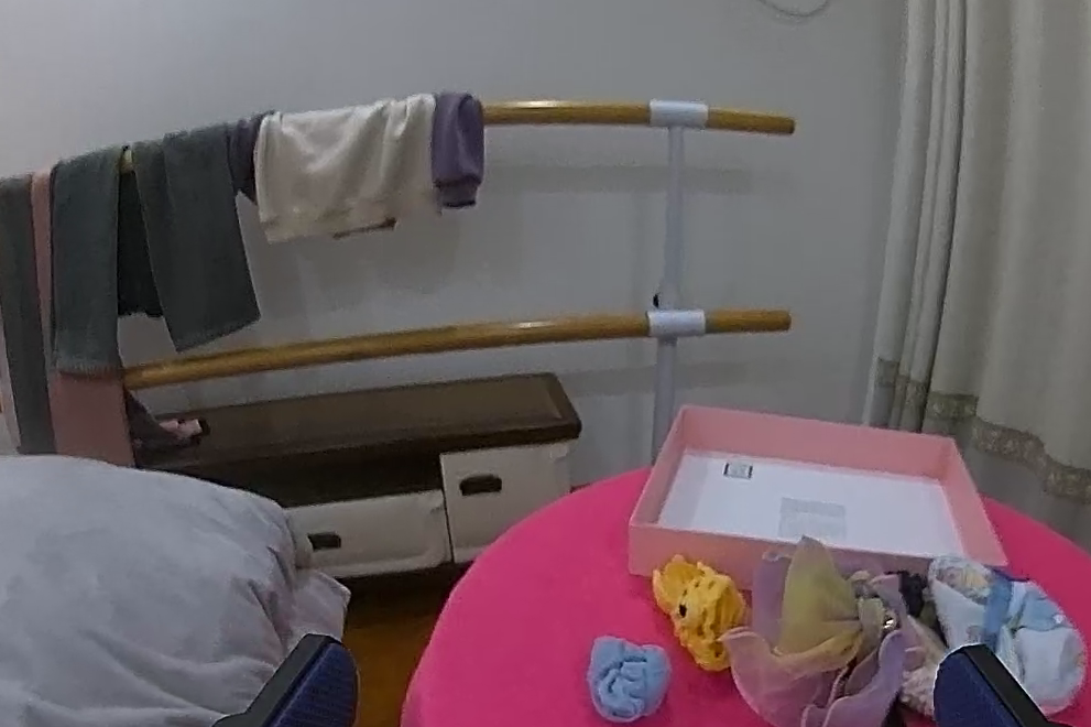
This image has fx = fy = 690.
Operator: If we cropped this photo down to only its right half, would the purple-yellow gauze bow still be in it?
Robot: Yes.
Operator: Sweeping your eyes across from the left edge, would the purple-yellow gauze bow be seen before or after the midpoint?
Robot: After.
